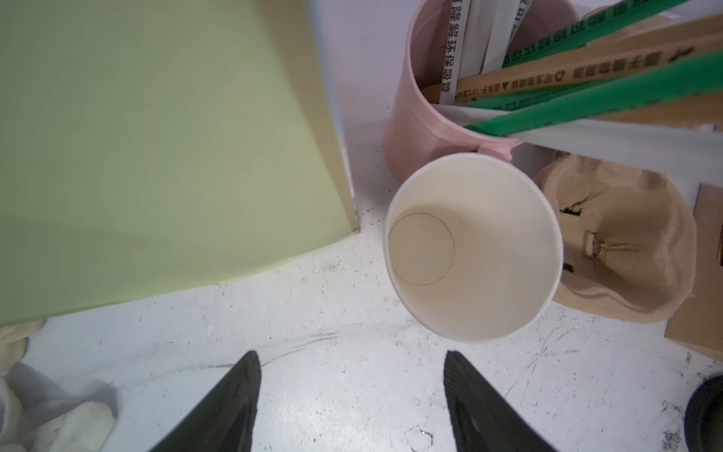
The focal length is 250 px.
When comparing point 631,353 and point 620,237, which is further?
point 631,353

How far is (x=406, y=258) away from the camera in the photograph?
0.769 ft

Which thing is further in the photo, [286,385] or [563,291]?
[286,385]

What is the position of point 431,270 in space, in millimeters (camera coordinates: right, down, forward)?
(70, 41, 233)

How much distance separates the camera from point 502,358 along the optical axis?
225 mm

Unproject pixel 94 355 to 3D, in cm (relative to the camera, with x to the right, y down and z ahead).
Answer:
(-23.3, 11.1, 22.6)

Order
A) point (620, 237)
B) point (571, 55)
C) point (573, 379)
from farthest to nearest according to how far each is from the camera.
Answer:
point (573, 379) → point (620, 237) → point (571, 55)

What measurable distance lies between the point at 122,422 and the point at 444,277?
0.305m

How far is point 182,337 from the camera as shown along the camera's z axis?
228mm

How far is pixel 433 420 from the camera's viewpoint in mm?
219

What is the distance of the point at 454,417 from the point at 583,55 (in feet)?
0.462

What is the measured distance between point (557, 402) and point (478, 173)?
8.54 inches

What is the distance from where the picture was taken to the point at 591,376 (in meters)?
0.223

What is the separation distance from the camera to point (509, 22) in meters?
0.137

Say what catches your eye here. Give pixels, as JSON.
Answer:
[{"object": "takeout coffee cup", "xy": [473, 247]}]

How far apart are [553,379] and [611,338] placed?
0.209 feet

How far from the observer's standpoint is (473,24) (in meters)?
0.143

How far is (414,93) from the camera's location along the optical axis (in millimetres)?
135
